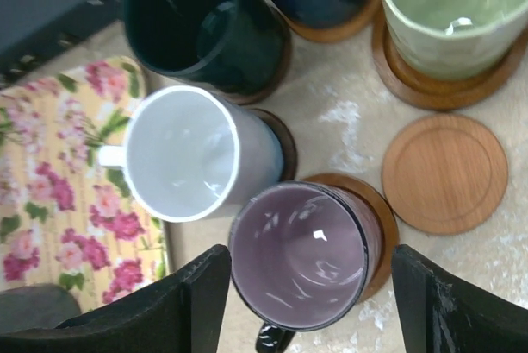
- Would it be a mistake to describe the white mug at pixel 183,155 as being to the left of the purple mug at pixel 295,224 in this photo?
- No.
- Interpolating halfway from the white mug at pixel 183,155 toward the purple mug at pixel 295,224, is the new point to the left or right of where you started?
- Right.
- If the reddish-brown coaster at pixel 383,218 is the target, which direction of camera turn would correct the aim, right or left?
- Right.
